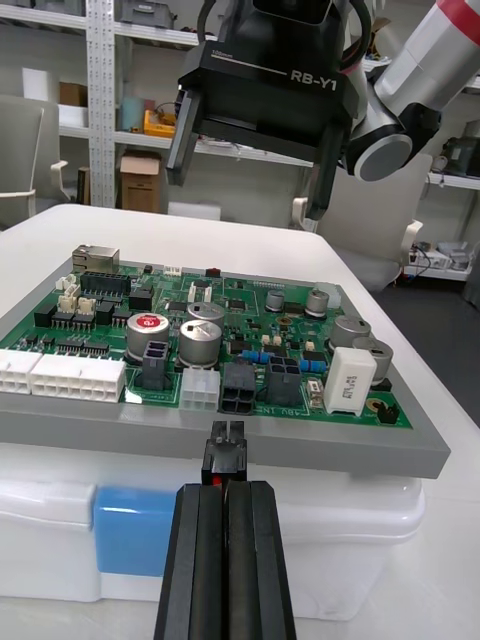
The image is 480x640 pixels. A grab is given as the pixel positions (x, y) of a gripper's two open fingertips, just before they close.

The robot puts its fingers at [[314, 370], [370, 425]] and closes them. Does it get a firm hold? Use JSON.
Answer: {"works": true}

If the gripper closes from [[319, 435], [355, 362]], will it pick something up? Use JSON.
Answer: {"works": true}

